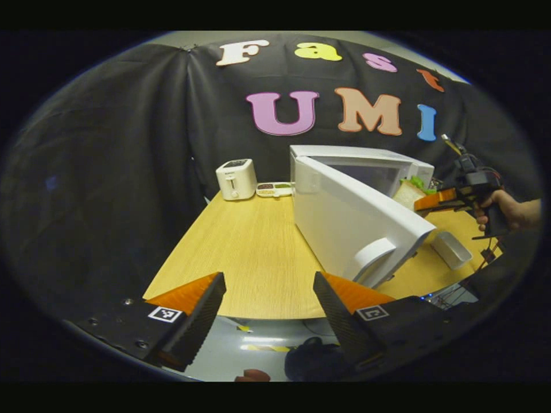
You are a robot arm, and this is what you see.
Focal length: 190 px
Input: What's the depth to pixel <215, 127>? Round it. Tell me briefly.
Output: Somewhere near 75cm.
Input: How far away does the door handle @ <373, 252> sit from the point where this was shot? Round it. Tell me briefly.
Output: Maybe 15cm.
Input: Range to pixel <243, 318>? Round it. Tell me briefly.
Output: I'd estimate 25cm.
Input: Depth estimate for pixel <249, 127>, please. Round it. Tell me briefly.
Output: Roughly 75cm from the viewpoint.
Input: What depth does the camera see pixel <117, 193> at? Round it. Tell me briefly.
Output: I'd say 43cm.
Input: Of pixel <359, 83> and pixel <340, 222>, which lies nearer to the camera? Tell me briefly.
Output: Pixel <340, 222>, by the look of it.
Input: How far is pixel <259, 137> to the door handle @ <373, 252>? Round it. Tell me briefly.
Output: Around 77cm, point to point.
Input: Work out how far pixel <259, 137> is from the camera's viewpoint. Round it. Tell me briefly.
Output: About 78cm from the camera.
